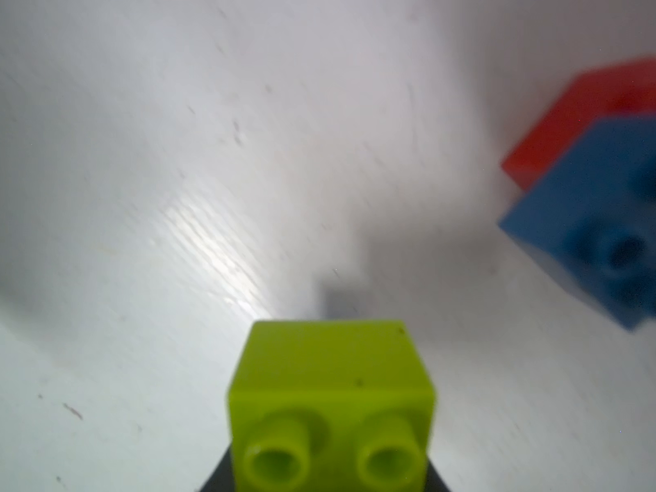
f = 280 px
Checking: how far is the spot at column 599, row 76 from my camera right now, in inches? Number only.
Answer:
3.0
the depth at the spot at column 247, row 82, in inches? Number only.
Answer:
3.1
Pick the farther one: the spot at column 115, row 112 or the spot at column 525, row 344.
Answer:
spot at column 525, row 344
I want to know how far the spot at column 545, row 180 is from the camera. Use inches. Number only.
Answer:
2.9
